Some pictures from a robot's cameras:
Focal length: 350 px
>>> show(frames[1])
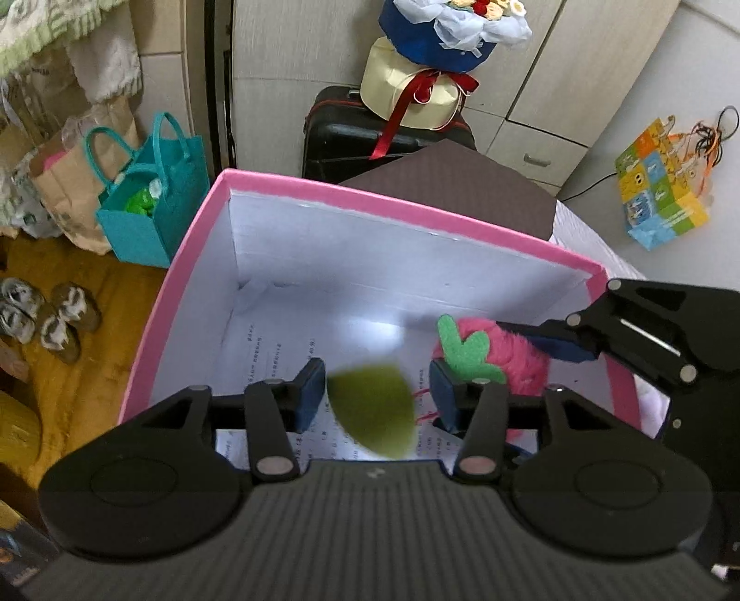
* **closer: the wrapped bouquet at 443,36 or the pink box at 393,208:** The pink box
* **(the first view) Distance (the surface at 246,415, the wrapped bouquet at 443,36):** 51.0 cm
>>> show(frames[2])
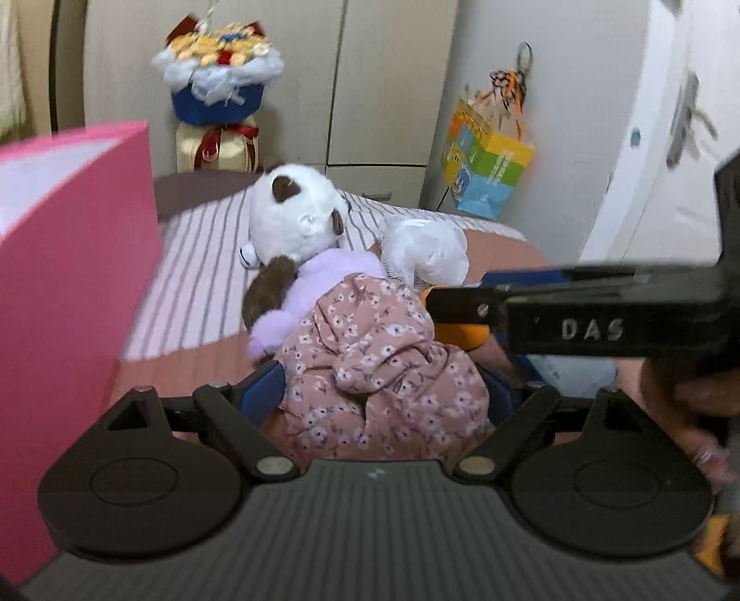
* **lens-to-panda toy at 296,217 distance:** 21.9 cm
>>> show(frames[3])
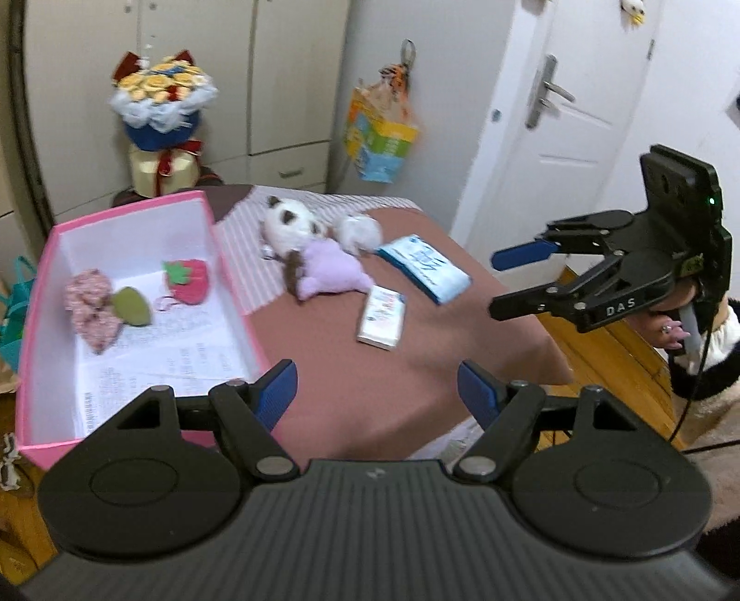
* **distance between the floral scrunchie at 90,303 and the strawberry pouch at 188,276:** 12.4 cm
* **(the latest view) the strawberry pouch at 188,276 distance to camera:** 36.1 cm
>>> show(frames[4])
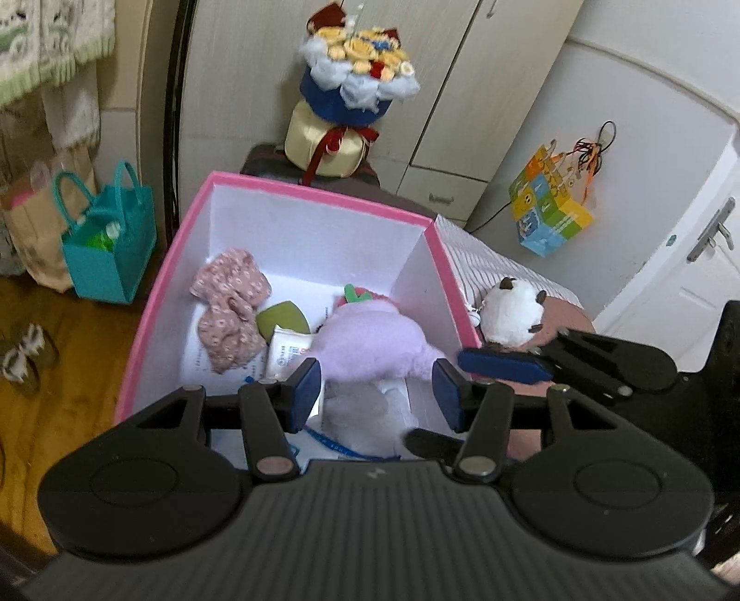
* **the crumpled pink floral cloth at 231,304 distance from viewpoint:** 22.5 cm
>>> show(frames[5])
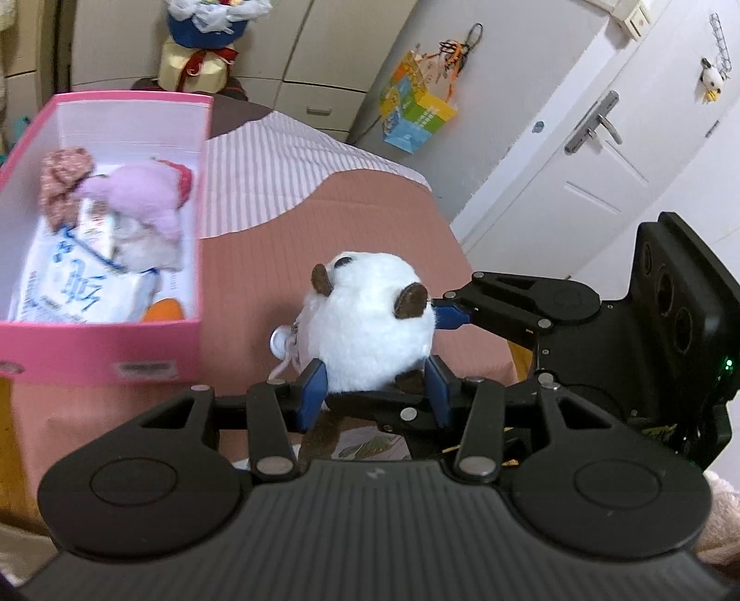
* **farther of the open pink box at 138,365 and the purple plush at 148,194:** The purple plush
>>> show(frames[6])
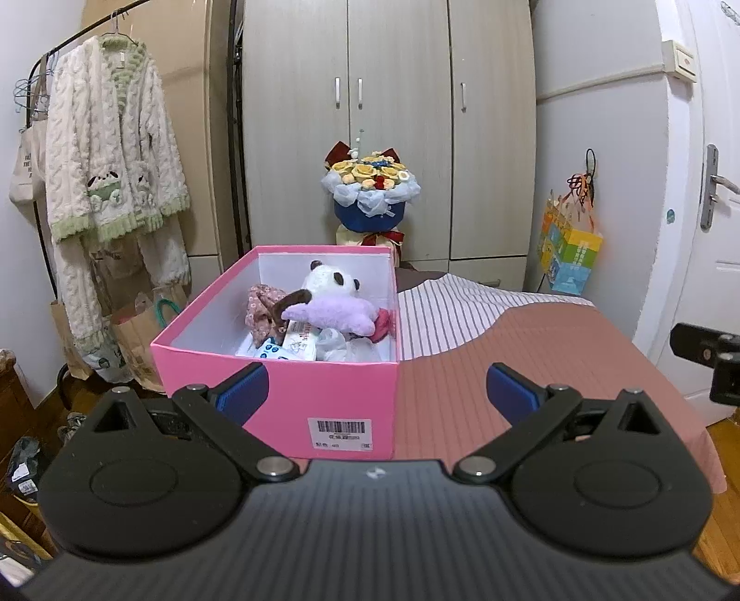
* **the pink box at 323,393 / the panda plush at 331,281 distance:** 21.7 cm
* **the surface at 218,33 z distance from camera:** 100.1 cm
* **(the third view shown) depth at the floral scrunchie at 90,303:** 27.1 cm
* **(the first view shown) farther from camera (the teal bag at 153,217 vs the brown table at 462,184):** The teal bag
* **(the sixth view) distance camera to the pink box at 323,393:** 24.1 cm
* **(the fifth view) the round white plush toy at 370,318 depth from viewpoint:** 15.6 cm
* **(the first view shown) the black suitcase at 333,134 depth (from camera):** 60.7 cm
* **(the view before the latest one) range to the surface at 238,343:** 29.7 cm
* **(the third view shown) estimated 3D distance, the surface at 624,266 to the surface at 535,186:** 95.1 cm
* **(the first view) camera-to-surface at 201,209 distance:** 12.1 cm
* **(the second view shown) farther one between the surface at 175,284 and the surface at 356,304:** The surface at 175,284
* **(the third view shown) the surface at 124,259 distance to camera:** 35.8 cm
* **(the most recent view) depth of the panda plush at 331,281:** 44.1 cm
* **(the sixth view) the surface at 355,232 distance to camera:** 97.4 cm
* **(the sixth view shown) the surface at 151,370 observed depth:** 98.2 cm
